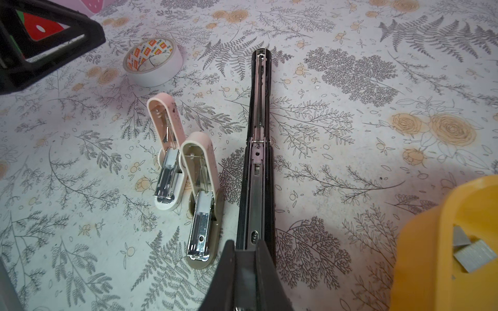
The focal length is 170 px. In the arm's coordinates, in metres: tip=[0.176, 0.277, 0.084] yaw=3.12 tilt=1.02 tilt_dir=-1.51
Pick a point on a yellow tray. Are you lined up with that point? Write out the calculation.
Yellow tray: pixel (420, 242)
Going straight down, the gripper lands at: (244, 250)
Offset right in the image ≈ 0.109 m
Offset up in the image ≈ 0.003 m
Image right, in the arm's axes = (cos(yaw), sin(yaw)) = (cos(3.12), sin(3.12)) = (-1.000, 0.022)
Image up, in the arm's axes = (-sin(yaw), cos(yaw)) = (-0.022, -1.000)
Move = offset right · image right + offset up · image up = 0.109 · (-1.000, 0.022) + 0.003 · (-0.022, -1.000) = (-0.109, -0.001) m
Target = tip + move = (0.176, 0.277) + (-0.109, -0.001) = (0.067, 0.276) m
Length of the move = √((-0.109)² + (-0.001)²) = 0.109 m
Lined up (within 0.02 m)? 0.109 ≥ 0.02, so no
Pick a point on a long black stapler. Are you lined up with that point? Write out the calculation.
Long black stapler: pixel (257, 161)
Going straight down, the gripper lands at: (244, 250)
Offset right in the image ≈ 0.006 m
Offset up in the image ≈ 0.074 m
Image right, in the arm's axes = (cos(yaw), sin(yaw)) = (cos(3.12), sin(3.12)) = (-1.000, 0.022)
Image up, in the arm's axes = (-sin(yaw), cos(yaw)) = (-0.022, -1.000)
Move = offset right · image right + offset up · image up = 0.006 · (-1.000, 0.022) + 0.074 · (-0.022, -1.000) = (-0.008, -0.074) m
Target = tip + move = (0.176, 0.277) + (-0.008, -0.074) = (0.168, 0.203) m
Length of the move = √((-0.008)² + (-0.074)²) = 0.074 m
Lined up (within 0.02 m)? 0.074 ≥ 0.02, so no
